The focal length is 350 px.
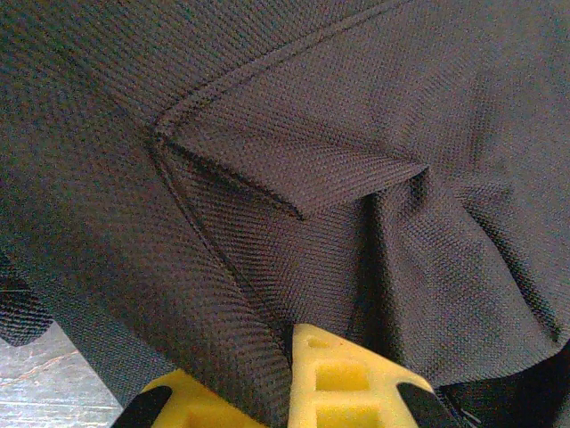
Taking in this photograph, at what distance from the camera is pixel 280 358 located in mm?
73

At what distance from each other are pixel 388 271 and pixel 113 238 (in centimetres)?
9.5

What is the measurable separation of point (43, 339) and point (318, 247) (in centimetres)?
11.2

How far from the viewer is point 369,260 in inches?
5.13

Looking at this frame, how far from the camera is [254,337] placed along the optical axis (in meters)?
0.072

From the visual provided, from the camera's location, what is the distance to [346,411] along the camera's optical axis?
0.058 metres

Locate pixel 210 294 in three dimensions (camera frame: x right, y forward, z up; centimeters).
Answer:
(-1.4, 6.9, -1.6)

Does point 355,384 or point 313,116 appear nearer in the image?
point 355,384

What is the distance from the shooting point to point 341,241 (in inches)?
4.94

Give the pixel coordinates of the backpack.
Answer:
(294,134)

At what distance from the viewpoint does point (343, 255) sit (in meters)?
0.127

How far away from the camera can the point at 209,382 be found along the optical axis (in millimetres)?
64

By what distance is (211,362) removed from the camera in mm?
64

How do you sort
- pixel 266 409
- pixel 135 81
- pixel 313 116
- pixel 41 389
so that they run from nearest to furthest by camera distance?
pixel 266 409 < pixel 135 81 < pixel 313 116 < pixel 41 389

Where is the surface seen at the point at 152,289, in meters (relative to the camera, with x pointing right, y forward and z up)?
(-0.023, 0.064, -0.014)

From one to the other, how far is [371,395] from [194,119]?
7.2 centimetres

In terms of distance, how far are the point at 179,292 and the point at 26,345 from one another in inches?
4.23

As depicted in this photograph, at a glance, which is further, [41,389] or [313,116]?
[41,389]
